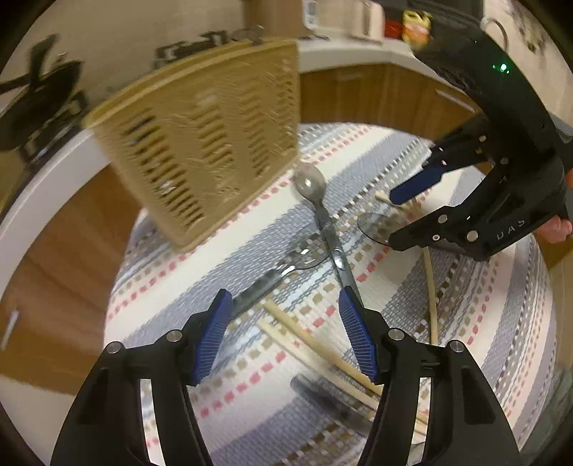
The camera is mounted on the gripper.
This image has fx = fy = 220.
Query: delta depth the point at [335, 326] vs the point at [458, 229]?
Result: Roughly 55 mm.
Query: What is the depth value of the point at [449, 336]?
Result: Roughly 138 mm.
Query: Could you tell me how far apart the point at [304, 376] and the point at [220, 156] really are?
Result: Roughly 181 mm.
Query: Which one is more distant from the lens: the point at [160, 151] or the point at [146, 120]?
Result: The point at [160, 151].
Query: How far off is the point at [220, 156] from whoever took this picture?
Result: Roughly 164 mm.
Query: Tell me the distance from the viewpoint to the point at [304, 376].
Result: Roughly 137 mm.
